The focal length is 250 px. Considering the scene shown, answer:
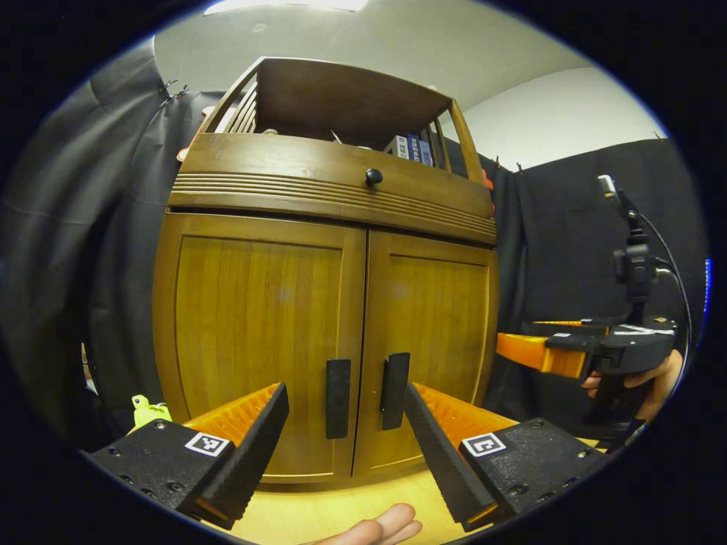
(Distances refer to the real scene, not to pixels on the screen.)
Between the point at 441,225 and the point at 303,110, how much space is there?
24.42 inches

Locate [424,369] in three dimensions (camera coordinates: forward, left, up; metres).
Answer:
(0.321, -0.091, -0.161)

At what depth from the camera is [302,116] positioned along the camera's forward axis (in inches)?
23.96

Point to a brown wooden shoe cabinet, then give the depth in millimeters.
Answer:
(318,249), 284 millimeters

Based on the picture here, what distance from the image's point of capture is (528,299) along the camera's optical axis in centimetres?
101.4

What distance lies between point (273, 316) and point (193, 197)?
0.636 feet

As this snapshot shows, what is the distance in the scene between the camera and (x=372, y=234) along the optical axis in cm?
31.4

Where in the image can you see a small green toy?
[146, 412]

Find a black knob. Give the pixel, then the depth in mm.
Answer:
(374, 178), 304 mm

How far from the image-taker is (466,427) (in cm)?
8.4

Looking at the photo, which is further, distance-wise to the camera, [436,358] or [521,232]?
[521,232]

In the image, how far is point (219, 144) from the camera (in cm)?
25.0

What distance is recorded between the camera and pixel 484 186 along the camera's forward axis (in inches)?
16.59

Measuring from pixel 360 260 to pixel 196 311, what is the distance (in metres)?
0.21

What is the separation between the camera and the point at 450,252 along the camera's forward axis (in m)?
0.36

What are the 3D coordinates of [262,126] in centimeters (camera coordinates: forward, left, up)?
(63.1, 33.3, 56.8)

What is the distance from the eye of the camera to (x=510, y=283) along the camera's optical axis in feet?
3.42

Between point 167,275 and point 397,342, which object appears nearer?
point 167,275

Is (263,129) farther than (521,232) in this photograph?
No

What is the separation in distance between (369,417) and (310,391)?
4.00 inches
